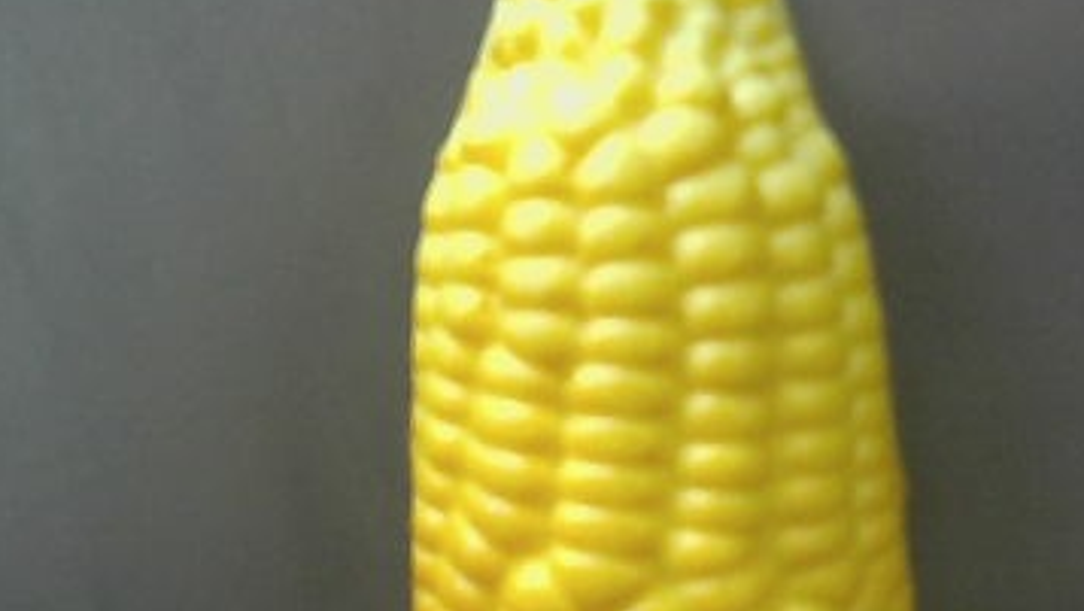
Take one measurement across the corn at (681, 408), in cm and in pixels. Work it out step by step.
Real span ~ 3.9 cm
Endpoints: (414, 408), (888, 408)
Span in the image = 888 - 414 = 474 px
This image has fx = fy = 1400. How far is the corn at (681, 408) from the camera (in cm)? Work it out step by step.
Distance = focal length * real span / span in the image = 1400 * 3.9 / 474 = 11.5 cm
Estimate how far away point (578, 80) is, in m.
0.110
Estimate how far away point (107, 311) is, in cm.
15.2
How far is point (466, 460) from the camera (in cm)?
11.4
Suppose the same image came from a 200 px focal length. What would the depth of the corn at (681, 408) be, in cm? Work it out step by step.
Distance = focal length * real span / span in the image = 200 * 3.9 / 474 = 1.6 cm
